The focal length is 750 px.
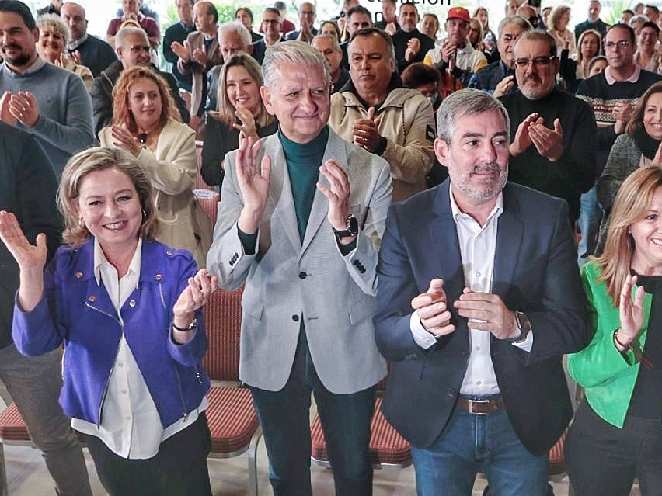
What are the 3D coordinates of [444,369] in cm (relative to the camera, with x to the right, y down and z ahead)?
(29, 31, 188)

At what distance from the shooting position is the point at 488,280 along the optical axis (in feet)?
6.08

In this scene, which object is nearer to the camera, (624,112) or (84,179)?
(84,179)

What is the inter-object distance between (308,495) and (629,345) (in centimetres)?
121

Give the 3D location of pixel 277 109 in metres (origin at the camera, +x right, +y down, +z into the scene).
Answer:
(-0.14, -0.38, 2.13)

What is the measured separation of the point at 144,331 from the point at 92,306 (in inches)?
5.6

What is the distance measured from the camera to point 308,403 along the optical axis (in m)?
2.33

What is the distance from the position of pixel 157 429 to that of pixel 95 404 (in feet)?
0.58

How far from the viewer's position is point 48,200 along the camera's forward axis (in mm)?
2480

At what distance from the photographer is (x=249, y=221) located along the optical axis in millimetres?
2048

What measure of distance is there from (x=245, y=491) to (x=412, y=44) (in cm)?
526

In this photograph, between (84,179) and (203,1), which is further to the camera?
(203,1)

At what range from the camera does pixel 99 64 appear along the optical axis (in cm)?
617

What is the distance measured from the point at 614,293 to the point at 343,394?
33.7 inches

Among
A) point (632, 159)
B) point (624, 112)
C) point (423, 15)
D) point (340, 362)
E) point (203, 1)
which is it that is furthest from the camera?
point (423, 15)

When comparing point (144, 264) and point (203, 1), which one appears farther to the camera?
point (203, 1)

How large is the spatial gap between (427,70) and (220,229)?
7.85 ft

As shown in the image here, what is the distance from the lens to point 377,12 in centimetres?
1277

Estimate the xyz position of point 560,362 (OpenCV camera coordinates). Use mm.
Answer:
(619, 310, 1935)

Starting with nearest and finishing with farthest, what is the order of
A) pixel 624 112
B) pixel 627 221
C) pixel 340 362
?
pixel 627 221 → pixel 340 362 → pixel 624 112

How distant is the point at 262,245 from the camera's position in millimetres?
2152

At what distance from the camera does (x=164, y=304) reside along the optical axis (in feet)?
6.93

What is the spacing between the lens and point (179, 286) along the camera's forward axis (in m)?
2.12
